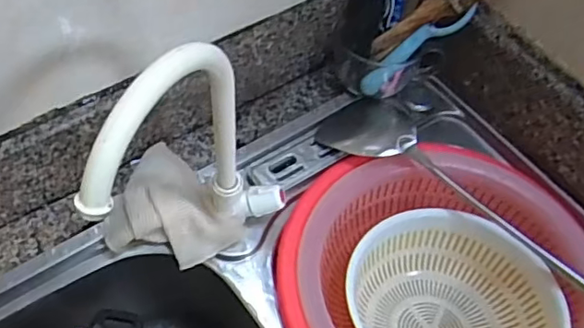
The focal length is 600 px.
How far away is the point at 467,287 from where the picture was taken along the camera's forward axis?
68.8cm

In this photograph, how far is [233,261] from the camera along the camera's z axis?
0.612m

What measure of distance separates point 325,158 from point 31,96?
1.023ft

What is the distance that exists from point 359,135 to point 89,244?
338 mm

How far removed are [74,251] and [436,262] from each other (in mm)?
399

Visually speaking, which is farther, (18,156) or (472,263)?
(472,263)

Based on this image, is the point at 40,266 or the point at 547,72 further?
the point at 547,72

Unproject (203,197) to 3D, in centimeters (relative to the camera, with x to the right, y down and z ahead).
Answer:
(-9.2, 3.5, 60.9)

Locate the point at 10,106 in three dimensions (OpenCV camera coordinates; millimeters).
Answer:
(-253, -52, 515)

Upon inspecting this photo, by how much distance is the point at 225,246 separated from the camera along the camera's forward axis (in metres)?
0.602

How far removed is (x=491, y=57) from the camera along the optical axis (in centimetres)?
69.1

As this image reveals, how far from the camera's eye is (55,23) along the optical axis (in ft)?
1.594

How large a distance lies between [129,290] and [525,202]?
454mm

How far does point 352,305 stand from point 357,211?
5.27 inches

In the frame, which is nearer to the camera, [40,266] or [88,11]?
[88,11]

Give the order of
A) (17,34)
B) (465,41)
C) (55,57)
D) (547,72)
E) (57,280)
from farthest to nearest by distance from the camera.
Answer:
(465,41), (547,72), (57,280), (55,57), (17,34)

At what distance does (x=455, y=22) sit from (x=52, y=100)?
433 mm

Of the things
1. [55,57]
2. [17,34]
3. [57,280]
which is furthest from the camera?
[57,280]

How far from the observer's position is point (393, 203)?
0.709m

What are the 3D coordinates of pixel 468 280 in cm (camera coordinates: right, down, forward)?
(19.5, 13.2, 68.8)

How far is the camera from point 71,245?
575 mm

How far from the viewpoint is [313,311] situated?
0.567 m

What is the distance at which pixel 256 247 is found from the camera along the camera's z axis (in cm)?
62.1
